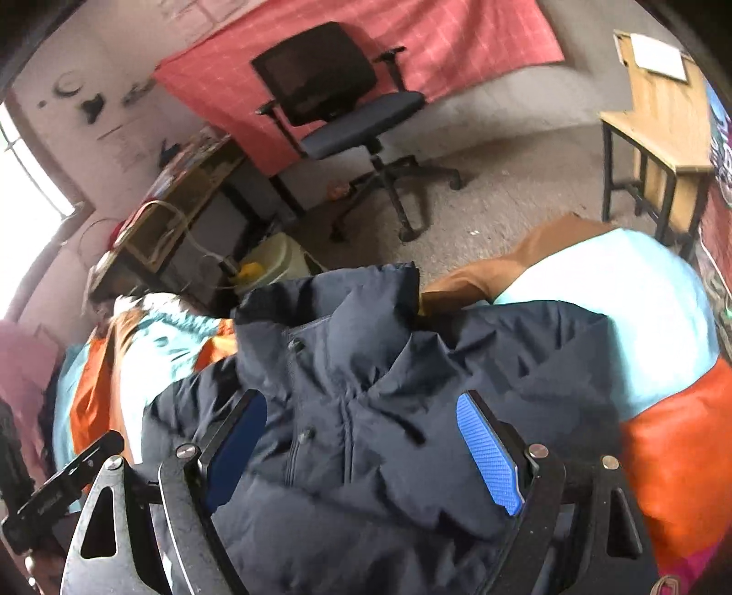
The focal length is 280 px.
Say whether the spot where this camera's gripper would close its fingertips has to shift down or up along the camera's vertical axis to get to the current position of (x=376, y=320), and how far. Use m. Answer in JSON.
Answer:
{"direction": "up", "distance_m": 0.034}

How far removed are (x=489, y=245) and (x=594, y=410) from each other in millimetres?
860

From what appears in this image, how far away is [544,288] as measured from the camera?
0.691 ft

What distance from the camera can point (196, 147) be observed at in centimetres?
98.7

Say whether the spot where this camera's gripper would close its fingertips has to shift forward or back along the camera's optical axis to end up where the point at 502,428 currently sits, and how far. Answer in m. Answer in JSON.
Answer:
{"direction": "back", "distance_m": 0.044}

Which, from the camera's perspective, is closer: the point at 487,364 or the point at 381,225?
the point at 487,364

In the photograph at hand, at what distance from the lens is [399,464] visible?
0.18 metres

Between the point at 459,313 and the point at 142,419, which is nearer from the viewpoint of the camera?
the point at 459,313

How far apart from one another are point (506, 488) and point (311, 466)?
18.9cm

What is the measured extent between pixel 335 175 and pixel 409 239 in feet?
2.29

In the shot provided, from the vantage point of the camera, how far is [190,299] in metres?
0.58

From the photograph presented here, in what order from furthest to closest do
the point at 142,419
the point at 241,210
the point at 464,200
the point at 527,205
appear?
1. the point at 241,210
2. the point at 464,200
3. the point at 527,205
4. the point at 142,419

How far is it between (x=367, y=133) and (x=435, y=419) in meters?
0.89

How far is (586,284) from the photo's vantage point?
192 millimetres

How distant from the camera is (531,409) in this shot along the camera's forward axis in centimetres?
15.6

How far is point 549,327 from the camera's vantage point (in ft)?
0.57

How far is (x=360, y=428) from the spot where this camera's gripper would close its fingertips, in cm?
10.8

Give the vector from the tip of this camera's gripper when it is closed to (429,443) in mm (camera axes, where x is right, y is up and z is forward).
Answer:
(44, -50, 46)

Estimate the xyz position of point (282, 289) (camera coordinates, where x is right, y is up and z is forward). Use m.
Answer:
(-0.098, 0.034, 0.330)

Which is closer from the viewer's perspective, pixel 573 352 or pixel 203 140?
pixel 573 352

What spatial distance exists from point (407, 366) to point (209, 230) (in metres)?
1.47

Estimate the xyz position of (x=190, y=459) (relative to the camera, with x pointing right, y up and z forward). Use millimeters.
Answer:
(-53, -44, 66)

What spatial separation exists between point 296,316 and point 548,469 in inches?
11.64

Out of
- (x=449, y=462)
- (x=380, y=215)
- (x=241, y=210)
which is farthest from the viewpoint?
(x=241, y=210)

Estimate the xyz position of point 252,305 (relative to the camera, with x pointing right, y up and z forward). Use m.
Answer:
(-0.129, 0.014, 0.311)

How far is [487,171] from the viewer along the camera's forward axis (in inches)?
43.59

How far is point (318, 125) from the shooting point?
107.8 cm
